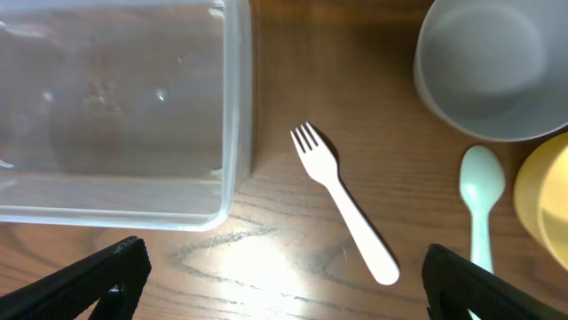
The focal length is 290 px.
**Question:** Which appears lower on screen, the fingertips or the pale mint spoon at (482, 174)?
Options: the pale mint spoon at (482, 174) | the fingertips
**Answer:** the fingertips

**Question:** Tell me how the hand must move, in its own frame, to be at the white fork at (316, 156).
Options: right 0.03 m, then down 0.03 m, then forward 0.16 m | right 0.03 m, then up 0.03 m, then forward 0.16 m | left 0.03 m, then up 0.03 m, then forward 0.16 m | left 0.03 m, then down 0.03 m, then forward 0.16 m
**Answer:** right 0.03 m, then down 0.03 m, then forward 0.16 m

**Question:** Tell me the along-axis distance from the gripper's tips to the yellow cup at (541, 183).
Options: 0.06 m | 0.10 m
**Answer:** 0.10 m

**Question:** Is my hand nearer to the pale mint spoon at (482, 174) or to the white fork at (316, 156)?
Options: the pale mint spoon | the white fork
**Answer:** the white fork

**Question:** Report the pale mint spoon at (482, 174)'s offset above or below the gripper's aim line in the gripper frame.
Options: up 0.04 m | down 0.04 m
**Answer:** down 0.04 m

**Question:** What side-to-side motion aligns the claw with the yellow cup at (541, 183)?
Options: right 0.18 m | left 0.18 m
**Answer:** right 0.18 m

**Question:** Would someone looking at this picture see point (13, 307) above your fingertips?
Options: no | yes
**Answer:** no

